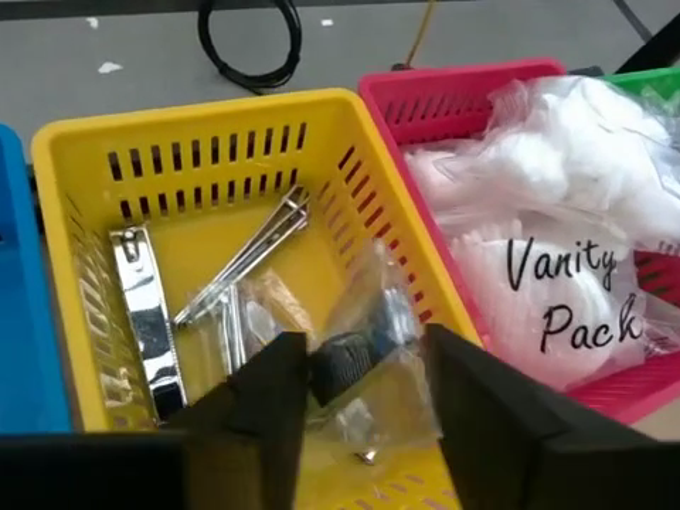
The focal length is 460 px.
<question>Relative to the camera, is the surface at x=268, y=46 farther off than the surface at x=92, y=357?
[A] No
[B] Yes</question>
<answer>B</answer>
<question>Compare the depth of the surface at x=16, y=80 and the surface at x=625, y=278. Which is farther?
[A] the surface at x=625, y=278
[B] the surface at x=16, y=80</question>
<answer>B</answer>
<question>If I'm looking through this camera, how far away is the surface at x=489, y=262?
[A] 17.1 cm
[B] 34.5 cm</question>
<answer>A</answer>
<question>does the surface at x=677, y=438 sit closer to the lens than the surface at x=632, y=310 does
[A] Yes
[B] No</question>
<answer>B</answer>
<question>Based on this photo, what's the distance between the surface at x=625, y=278 and the surface at x=677, y=438?
[A] 11.6 cm
[B] 1.5 cm
[C] 2.9 cm
[D] 5.8 cm</question>
<answer>A</answer>
